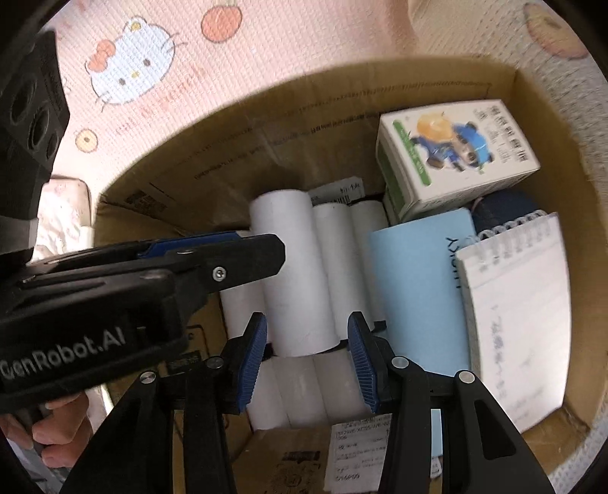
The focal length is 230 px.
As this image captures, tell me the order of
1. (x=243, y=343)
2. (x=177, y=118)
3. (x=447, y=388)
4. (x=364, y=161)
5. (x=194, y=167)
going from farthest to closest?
(x=364, y=161) > (x=194, y=167) > (x=177, y=118) > (x=243, y=343) > (x=447, y=388)

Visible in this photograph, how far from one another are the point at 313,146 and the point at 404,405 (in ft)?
0.53

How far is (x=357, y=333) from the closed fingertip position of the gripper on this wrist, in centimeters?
3.8

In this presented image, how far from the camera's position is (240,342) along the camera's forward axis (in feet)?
0.30

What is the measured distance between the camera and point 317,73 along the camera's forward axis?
97mm

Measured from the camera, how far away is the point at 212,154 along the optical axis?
139 mm

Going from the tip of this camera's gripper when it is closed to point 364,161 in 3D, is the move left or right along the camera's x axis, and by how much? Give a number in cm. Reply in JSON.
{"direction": "right", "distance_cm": 5.0}

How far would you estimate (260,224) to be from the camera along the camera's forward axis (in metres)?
0.19

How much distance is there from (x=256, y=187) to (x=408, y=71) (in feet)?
0.49

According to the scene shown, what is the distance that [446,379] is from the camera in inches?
2.63

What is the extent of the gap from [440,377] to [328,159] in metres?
0.16

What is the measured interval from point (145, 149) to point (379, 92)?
15.2cm

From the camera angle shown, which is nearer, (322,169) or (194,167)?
(194,167)

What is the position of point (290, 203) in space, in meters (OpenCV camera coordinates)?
(-0.011, -0.043, 0.193)

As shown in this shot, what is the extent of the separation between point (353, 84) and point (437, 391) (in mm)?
153

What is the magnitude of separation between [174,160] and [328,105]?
0.346 ft

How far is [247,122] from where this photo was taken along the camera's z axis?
12.2 cm

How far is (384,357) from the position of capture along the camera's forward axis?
0.08 metres

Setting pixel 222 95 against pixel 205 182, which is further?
pixel 205 182

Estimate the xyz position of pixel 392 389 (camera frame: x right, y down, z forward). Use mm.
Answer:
(31, 47, 68)

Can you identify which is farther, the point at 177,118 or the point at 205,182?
the point at 205,182

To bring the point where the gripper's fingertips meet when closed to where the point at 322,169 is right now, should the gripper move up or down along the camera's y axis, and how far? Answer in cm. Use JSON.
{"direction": "up", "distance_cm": 10.7}

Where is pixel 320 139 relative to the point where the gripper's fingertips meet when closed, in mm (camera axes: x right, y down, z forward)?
(11, -117, 20)

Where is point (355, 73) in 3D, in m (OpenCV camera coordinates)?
(0.028, -0.100, 0.098)

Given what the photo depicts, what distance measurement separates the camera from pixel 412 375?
68 mm

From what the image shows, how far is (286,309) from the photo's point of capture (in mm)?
184

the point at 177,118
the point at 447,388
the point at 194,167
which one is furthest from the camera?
the point at 194,167
